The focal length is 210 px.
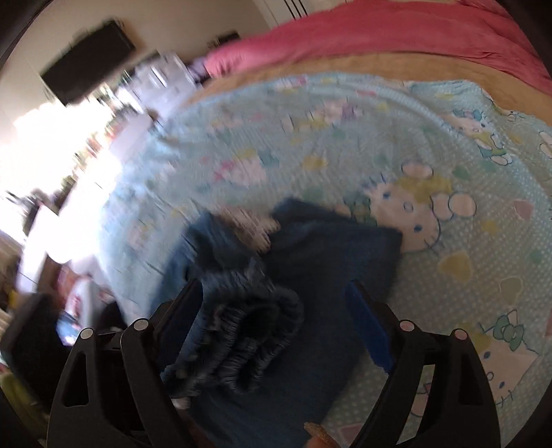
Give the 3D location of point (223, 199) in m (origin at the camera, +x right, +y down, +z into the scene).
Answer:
(-0.066, -0.036, 0.274)

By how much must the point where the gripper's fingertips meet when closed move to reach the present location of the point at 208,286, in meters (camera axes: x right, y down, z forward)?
(-0.044, 0.002, 0.001)

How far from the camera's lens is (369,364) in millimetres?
109

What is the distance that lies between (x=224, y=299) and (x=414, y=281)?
0.134 m

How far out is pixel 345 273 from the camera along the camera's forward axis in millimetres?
144

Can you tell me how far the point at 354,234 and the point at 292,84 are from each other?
393 mm

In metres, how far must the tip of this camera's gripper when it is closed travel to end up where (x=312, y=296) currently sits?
0.033

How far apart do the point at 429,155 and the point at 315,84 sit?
0.927ft

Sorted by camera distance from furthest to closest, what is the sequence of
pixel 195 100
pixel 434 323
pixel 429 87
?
pixel 195 100 → pixel 429 87 → pixel 434 323

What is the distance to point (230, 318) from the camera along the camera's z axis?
12.3cm

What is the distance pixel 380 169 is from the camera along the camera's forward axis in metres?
0.192

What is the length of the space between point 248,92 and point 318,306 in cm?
52.7

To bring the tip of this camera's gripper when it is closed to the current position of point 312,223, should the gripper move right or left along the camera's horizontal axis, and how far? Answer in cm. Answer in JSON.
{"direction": "right", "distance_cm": 3.1}

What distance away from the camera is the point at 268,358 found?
0.417 ft

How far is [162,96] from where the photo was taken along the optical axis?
1.214 meters

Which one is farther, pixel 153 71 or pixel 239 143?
pixel 153 71

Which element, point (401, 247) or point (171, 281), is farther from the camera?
point (171, 281)

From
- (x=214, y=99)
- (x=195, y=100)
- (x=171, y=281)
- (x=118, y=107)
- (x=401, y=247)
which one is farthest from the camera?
(x=118, y=107)

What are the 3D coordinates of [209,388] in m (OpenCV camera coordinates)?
(-0.055, 0.138, 0.136)

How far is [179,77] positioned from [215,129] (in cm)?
144.9

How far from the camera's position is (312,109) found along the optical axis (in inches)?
11.89

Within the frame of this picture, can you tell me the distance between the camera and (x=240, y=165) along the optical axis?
11.75 inches

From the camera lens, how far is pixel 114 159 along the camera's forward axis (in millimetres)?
1090

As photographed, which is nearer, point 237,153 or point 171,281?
point 171,281

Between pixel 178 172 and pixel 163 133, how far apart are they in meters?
0.364

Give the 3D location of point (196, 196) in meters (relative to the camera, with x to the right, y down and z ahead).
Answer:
(-0.117, -0.046, 0.306)

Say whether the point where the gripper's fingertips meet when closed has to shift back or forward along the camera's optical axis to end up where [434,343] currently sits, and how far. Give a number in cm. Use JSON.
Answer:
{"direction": "back", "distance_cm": 7.4}
